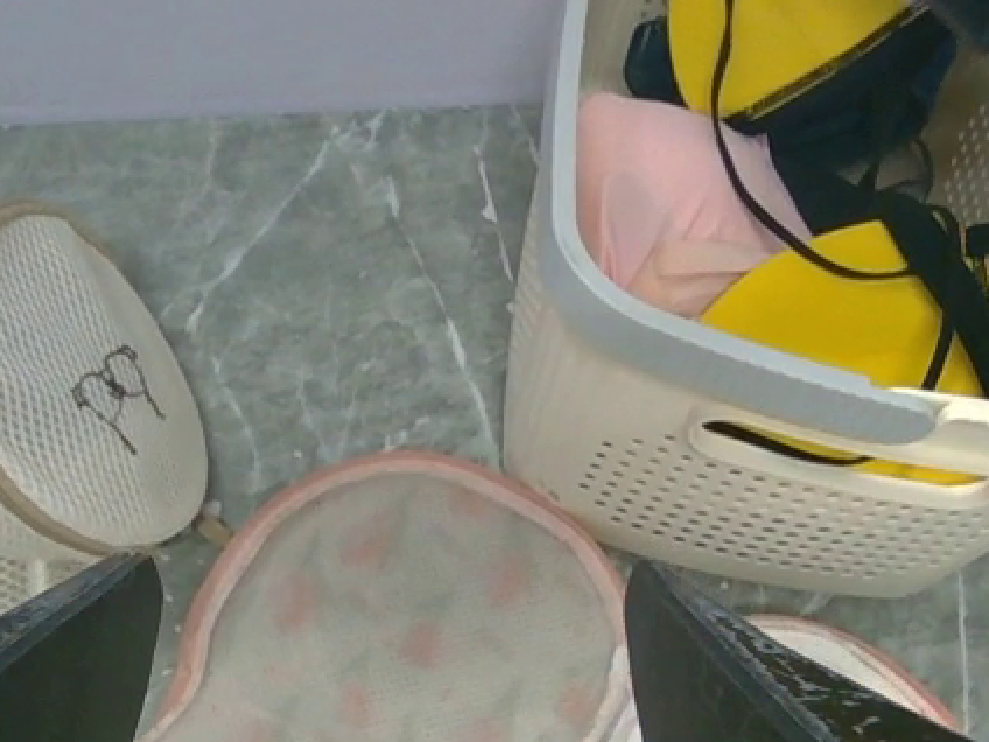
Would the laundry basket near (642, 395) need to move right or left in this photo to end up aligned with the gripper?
left
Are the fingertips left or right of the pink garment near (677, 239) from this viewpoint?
left
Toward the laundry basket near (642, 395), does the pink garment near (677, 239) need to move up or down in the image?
down
